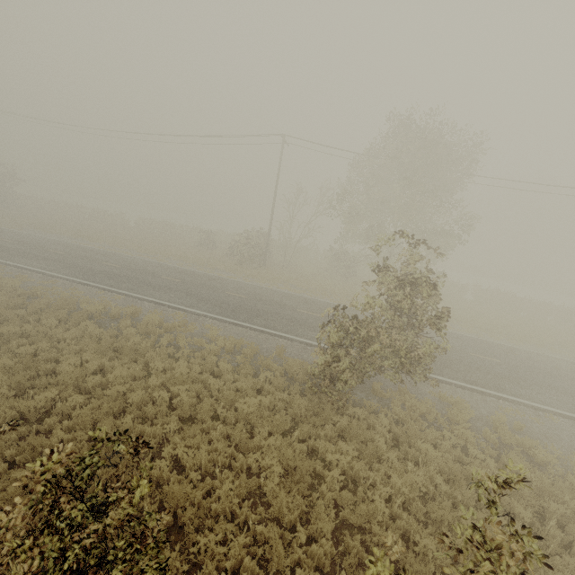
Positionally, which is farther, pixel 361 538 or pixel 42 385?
pixel 42 385

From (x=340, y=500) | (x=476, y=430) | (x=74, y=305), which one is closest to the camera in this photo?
(x=340, y=500)

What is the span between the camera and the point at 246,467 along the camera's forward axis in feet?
25.0

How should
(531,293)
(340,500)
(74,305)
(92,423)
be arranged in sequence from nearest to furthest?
(340,500) → (92,423) → (74,305) → (531,293)

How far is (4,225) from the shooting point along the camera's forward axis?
2853 cm

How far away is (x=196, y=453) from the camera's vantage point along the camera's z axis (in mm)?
7266

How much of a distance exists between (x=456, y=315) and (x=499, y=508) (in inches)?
865

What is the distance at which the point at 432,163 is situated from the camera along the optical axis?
19.9 m

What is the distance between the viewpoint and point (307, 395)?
10438mm

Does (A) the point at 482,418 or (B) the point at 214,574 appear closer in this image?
(B) the point at 214,574

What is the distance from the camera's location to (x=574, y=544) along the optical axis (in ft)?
22.6

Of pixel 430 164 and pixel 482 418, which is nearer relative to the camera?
pixel 482 418

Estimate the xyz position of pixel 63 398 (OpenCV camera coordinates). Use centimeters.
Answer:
(-666, 330, 855)

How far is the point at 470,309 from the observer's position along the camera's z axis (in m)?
24.7

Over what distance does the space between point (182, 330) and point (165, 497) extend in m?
8.03

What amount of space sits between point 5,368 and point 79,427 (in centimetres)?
392

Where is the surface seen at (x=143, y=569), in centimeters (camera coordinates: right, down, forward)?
(-139, 272, 277)

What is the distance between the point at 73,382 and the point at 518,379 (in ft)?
61.4

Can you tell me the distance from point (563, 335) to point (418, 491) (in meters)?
24.0
